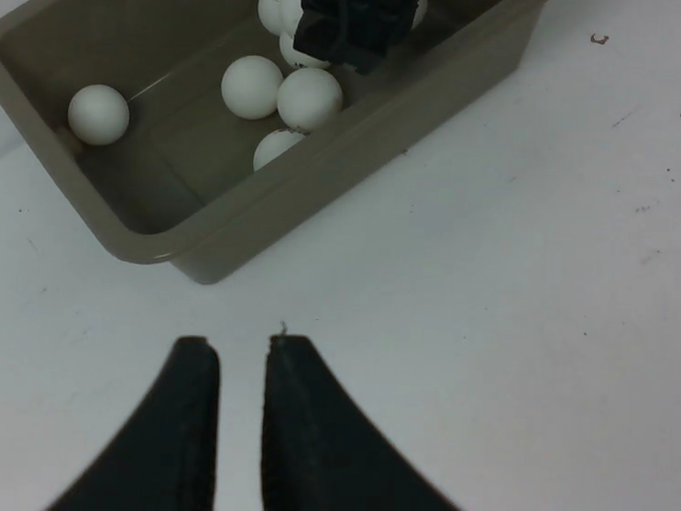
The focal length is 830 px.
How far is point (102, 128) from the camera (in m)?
0.529
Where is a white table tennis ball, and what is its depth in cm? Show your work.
Position in the image: (98, 110)
Edge pixels: (76, 93), (120, 137)
Span in pixels = sqrt((120 - 76)^2 + (137 - 93)^2) = 62 px
Actual span: about 3.9 cm
Distance = focal length * actual span / span in pixels = 830 * 3.9 / 62 = 52.2 cm
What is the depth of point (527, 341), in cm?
40.3
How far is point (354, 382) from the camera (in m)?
0.413
